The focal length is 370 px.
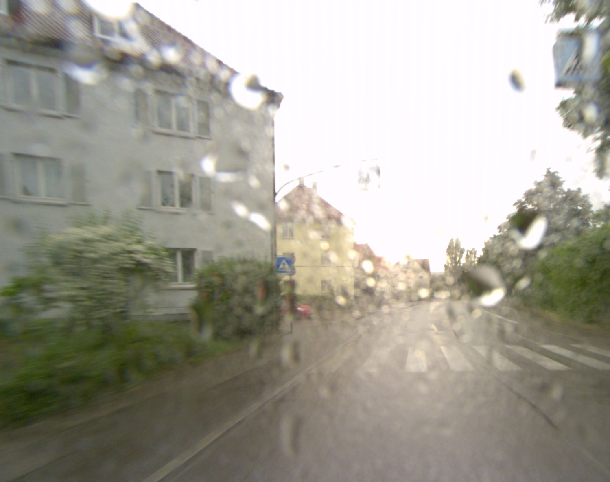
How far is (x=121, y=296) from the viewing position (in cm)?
651

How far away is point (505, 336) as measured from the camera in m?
13.1

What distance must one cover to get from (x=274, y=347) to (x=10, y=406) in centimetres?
767

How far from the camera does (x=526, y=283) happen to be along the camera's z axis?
28.0 m

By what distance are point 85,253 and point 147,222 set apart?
8248 mm

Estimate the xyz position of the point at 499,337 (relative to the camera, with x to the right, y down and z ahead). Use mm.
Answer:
(7393, 3591, 12580)

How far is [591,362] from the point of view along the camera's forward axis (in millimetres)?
7179

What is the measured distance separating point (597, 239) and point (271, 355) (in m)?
13.6

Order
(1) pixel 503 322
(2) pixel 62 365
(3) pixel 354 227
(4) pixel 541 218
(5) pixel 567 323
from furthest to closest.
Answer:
(3) pixel 354 227 > (4) pixel 541 218 > (1) pixel 503 322 > (5) pixel 567 323 > (2) pixel 62 365

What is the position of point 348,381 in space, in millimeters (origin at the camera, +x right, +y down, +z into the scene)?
(884, 2828, 7208)

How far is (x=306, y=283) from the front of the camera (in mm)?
39187

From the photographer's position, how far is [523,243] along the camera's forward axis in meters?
33.4

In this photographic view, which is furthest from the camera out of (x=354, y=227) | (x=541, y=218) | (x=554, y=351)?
(x=354, y=227)

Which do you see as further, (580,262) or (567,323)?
(567,323)

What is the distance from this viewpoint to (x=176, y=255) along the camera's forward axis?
49.6ft

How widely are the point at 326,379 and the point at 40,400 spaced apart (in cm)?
442

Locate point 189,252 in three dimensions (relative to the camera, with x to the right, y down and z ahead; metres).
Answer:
(-4.04, 0.55, 15.26)

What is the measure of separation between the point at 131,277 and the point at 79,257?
0.73m

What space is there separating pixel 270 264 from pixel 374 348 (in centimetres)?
599

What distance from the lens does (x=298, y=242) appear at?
39492 millimetres

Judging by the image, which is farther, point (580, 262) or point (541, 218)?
point (541, 218)

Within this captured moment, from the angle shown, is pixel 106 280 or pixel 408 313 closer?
pixel 106 280

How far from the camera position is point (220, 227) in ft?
50.6
